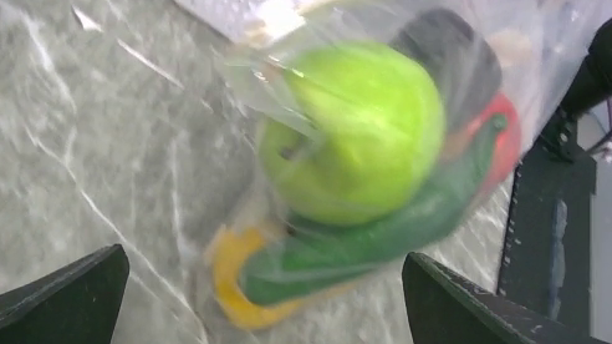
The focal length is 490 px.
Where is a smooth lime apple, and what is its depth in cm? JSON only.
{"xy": [371, 101], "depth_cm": 18.7}
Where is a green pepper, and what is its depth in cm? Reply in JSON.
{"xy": [317, 258], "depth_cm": 22.5}
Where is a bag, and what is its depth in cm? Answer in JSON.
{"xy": [401, 92], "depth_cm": 19.4}
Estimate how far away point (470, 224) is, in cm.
47.3
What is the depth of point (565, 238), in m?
0.527
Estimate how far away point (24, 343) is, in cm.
9.2
